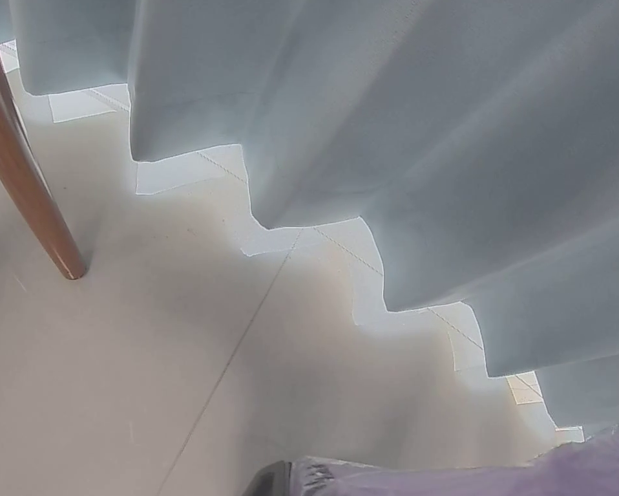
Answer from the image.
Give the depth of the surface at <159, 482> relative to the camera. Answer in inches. approximately 10.0 inches
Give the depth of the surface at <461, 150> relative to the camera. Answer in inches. approximately 12.5 inches
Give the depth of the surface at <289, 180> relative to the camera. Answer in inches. approximately 12.6 inches
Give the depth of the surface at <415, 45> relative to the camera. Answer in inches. approximately 7.7 inches
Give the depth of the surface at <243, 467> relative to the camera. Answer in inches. approximately 11.6 inches
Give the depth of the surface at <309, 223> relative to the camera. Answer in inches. approximately 15.9 inches
